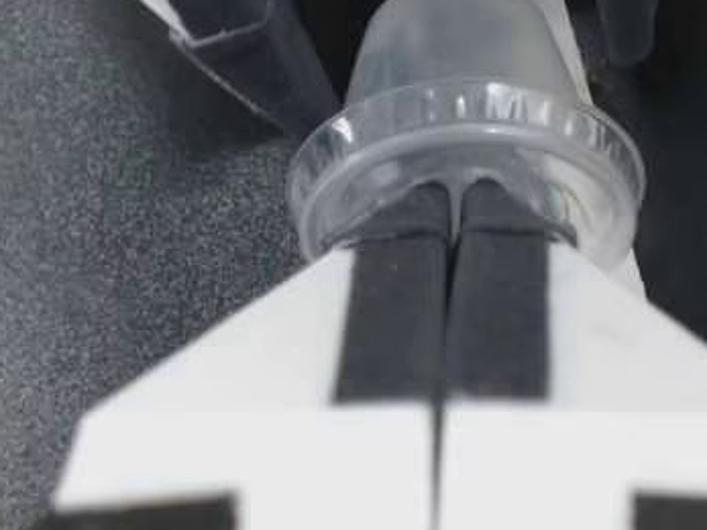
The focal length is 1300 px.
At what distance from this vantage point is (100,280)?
21.5 centimetres

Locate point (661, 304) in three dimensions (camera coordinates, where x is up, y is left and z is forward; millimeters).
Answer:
(-6, -43, 179)

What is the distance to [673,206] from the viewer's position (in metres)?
0.182

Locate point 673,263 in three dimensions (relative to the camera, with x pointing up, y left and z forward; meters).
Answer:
(0.000, -0.045, 0.180)

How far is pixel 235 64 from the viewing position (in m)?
0.160

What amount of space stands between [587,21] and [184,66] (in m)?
0.068

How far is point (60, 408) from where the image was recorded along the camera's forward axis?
212mm

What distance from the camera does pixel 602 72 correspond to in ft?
0.627

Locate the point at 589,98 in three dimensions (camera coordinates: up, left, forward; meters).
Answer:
(0.025, -0.035, 0.191)

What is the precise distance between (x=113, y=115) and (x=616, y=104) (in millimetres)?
86

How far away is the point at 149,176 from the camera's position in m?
0.216

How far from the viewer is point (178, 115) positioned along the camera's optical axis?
21.7cm

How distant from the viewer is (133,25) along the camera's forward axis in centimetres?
22.5

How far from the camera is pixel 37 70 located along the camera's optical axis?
23.0cm
